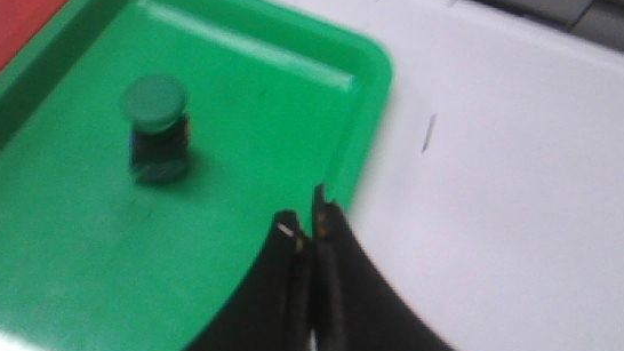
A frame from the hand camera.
Q: With col = 1 - int(2 * x / width), which index would the green button at 154,101 get, column 1 or column 0?
A: column 1
Q: If this photo were placed immediately to the left of another photo, would the green button at 154,101 be closer to the join than to this photo's outer edge?
A: no
